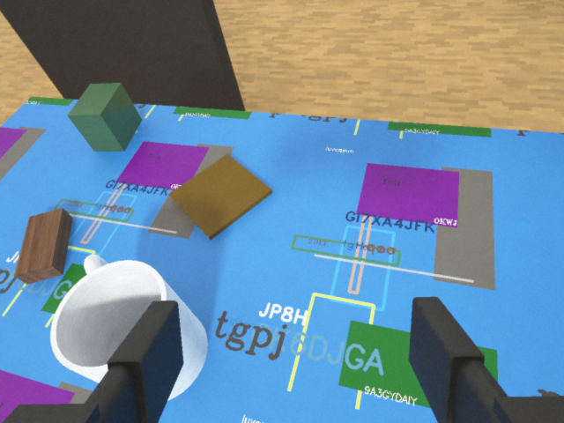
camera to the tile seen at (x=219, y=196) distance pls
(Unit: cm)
37.1 centimetres
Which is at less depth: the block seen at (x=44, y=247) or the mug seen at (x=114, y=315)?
the mug
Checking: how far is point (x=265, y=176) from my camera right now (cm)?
38.4 centimetres
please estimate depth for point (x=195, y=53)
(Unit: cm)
146.0 centimetres
